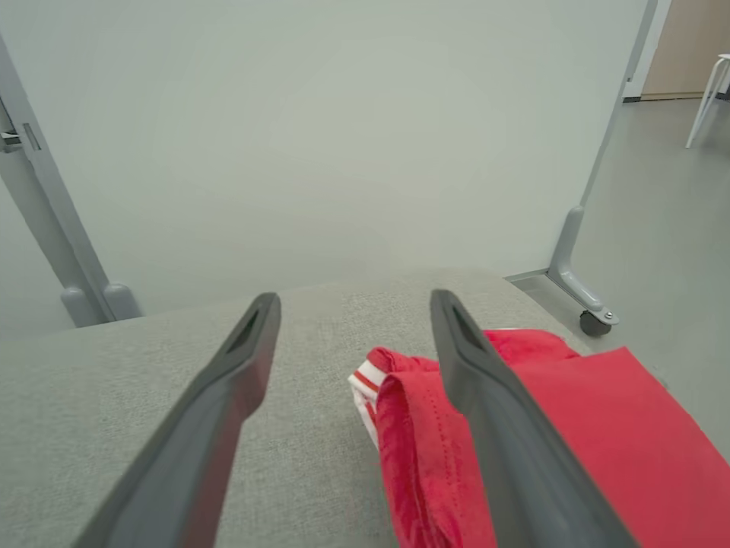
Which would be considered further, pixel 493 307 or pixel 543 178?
pixel 543 178

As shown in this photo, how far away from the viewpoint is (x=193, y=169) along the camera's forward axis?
0.551 meters

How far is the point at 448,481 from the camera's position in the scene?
0.185m

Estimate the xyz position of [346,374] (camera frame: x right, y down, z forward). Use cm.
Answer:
(-1.5, 8.0, 30.0)

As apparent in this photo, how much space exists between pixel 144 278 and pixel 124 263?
0.041 metres

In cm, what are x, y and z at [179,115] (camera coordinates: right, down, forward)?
(-26.0, -22.3, 50.6)

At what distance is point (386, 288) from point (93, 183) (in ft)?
1.489

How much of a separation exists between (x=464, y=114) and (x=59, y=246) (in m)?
0.706

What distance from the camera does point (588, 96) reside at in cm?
74.0

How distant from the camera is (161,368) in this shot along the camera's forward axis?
0.299m

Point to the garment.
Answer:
(584, 434)

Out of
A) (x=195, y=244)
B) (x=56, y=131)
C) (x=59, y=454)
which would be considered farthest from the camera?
(x=195, y=244)

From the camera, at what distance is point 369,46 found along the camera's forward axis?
1.804ft

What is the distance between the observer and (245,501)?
0.216 m

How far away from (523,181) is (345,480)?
2.407ft

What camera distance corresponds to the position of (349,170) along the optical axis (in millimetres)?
642

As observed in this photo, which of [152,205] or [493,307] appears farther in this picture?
[152,205]

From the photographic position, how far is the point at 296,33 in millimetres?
507
